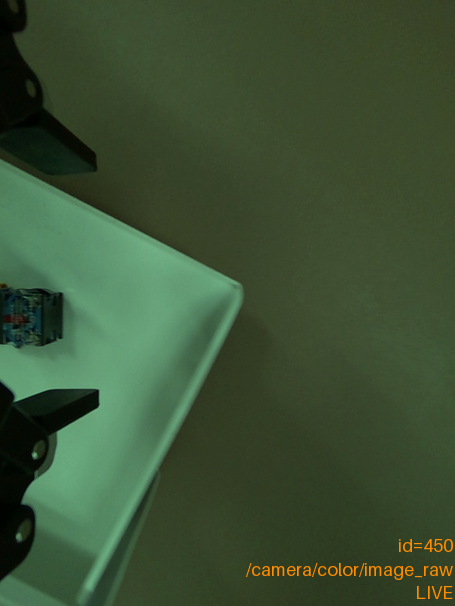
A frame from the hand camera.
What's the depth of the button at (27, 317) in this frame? 0.272 meters
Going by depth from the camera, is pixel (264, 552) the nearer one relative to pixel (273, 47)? no
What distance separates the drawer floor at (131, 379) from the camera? 0.306 meters
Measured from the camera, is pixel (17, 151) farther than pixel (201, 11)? no
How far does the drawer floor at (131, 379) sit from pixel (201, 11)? 0.301 meters
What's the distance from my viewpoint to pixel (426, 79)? 0.283 meters
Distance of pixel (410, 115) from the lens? 0.287 meters
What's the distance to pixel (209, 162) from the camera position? 0.299 meters
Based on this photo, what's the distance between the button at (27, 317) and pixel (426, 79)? 0.357 meters
